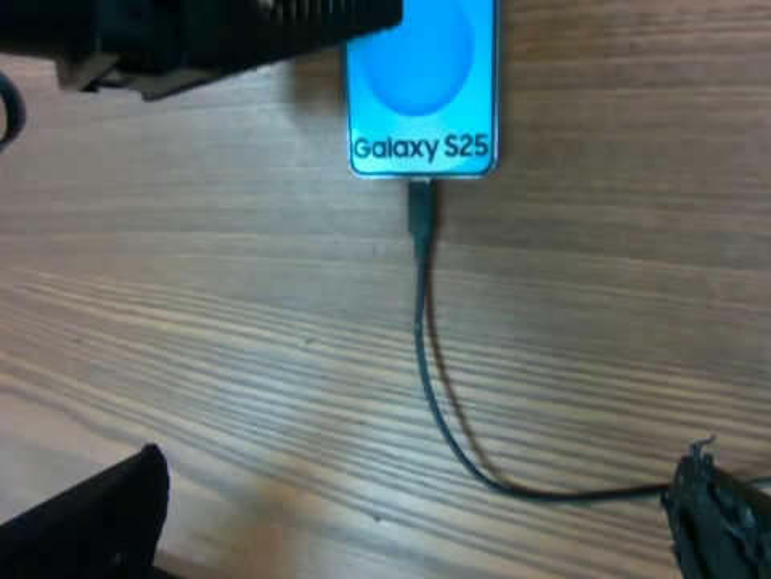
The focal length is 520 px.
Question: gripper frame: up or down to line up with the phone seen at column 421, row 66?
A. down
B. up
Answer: B

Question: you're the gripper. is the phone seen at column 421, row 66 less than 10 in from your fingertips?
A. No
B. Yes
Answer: B

